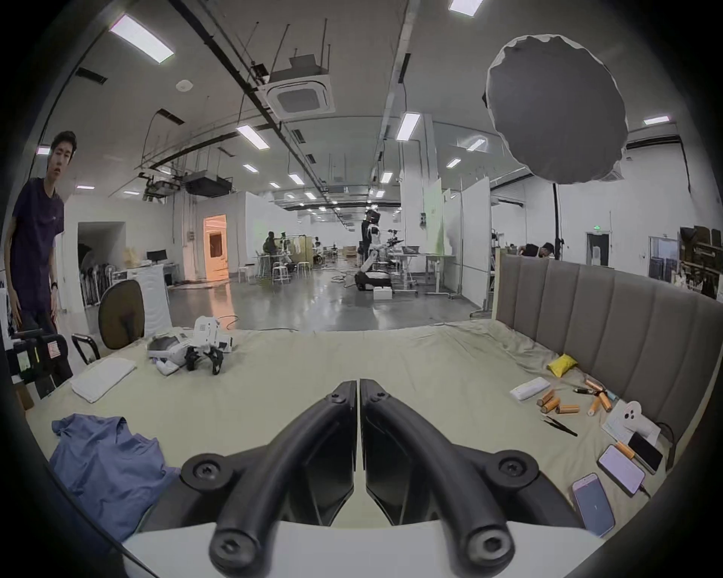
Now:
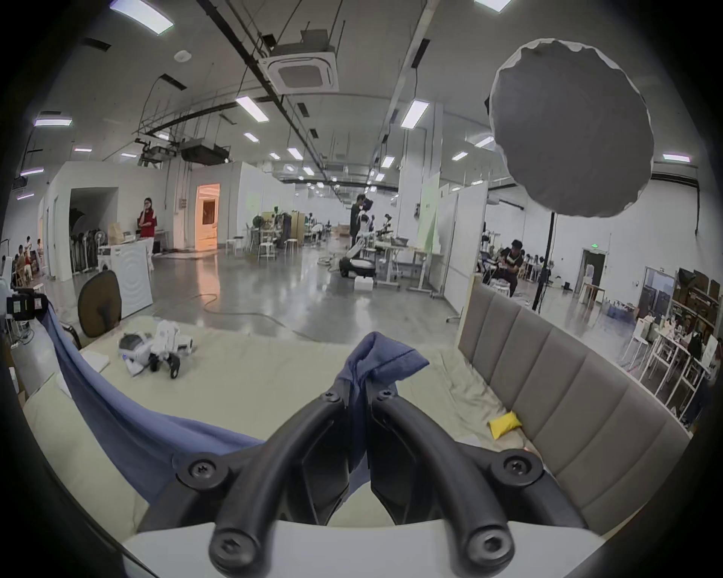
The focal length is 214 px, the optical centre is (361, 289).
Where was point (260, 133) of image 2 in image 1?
[259, 163]
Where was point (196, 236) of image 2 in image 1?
[206, 267]
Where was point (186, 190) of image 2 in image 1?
[192, 223]
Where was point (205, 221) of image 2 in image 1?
[212, 254]
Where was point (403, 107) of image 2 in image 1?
[395, 121]
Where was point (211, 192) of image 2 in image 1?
[216, 224]
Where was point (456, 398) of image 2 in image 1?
[512, 353]
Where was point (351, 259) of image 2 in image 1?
[366, 272]
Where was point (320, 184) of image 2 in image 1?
[322, 208]
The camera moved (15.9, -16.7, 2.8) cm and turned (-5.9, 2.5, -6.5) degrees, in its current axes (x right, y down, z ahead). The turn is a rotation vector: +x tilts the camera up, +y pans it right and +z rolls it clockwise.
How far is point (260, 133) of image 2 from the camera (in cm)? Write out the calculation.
Same point in image 1: (259, 163)
Lens distortion: too large to triangulate
Estimated depth ≈ 527.2 cm
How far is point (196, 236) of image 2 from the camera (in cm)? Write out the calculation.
Same point in image 1: (206, 267)
Lens distortion: too large to triangulate
Estimated depth ≈ 553.6 cm
